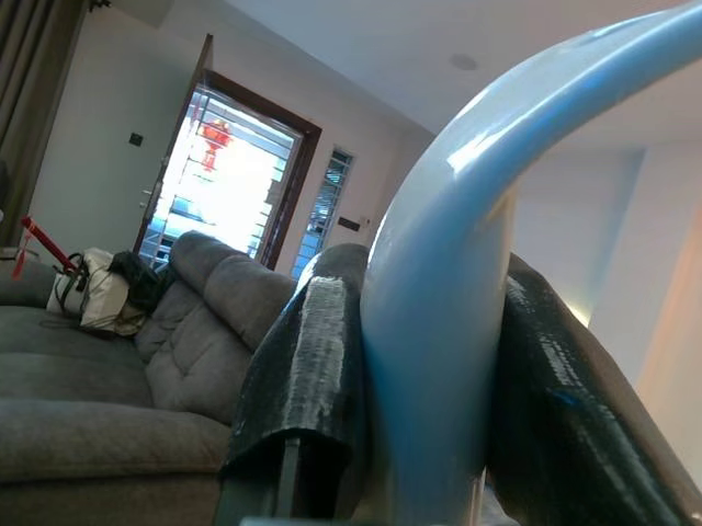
The spot at column 497, row 395 lies at roughly 6.4 centimeters from the camera.
The spot at column 65, row 458 sits 84.8 centimeters from the camera.
The front-to-back separation from the spot at column 439, row 378 back to the spot at column 38, row 450 is 77.0 centimeters.
In this image, the depth of the spot at column 449, row 505 is roughly 6.9 centimeters.
